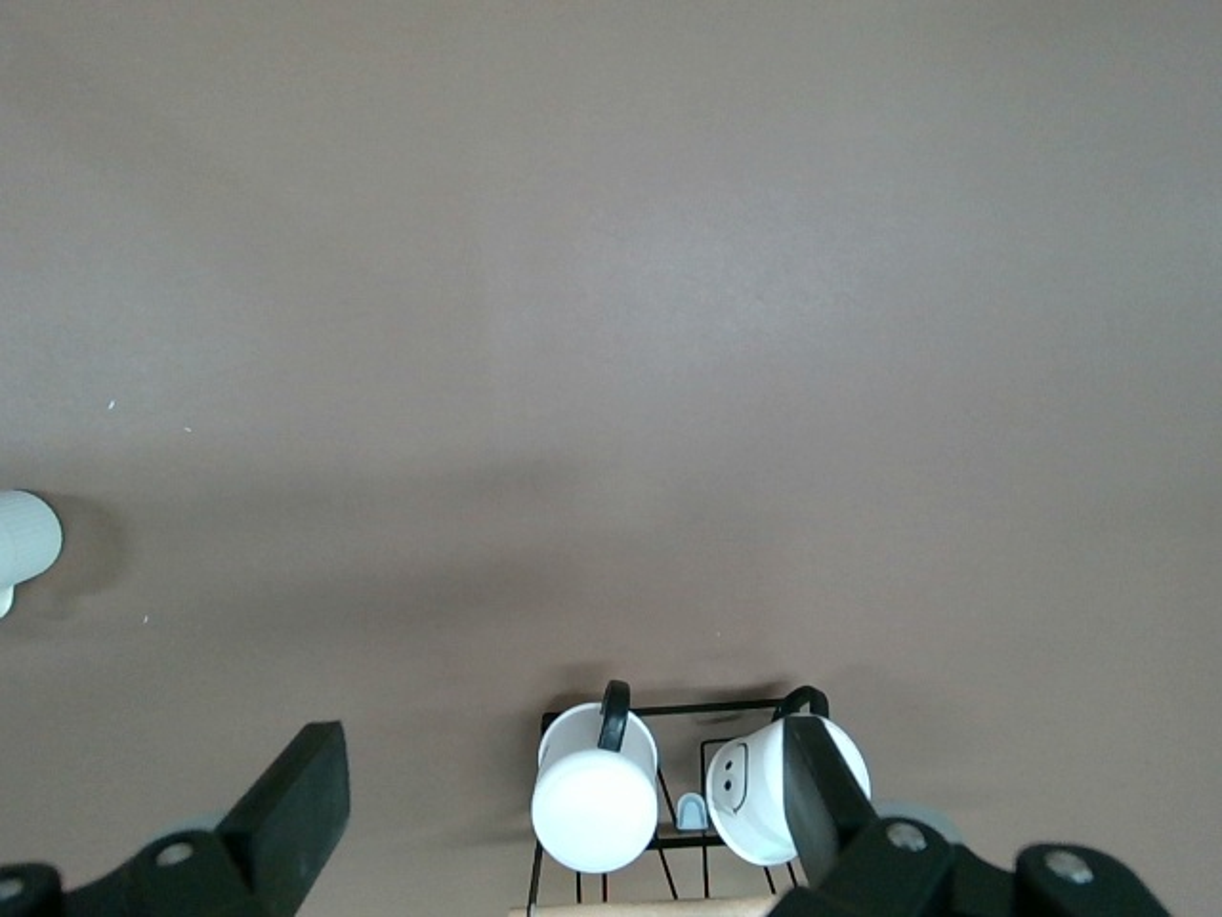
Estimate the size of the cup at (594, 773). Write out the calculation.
True size ~ 11.5 cm
Endpoints: (594, 703), (594, 872)
Size in the image = 872 - 703 = 169 px
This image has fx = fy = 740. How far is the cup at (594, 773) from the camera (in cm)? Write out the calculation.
Distance from the camera = focal length * true size / size in the image = 740 * 11.5 / 169 = 50.4 cm
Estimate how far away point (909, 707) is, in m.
0.651
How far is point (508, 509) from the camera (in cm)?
62.1
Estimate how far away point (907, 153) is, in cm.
58.0
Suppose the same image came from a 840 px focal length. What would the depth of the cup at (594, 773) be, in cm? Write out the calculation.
Distance from the camera = focal length * true size / size in the image = 840 * 11.5 / 169 = 57.2 cm
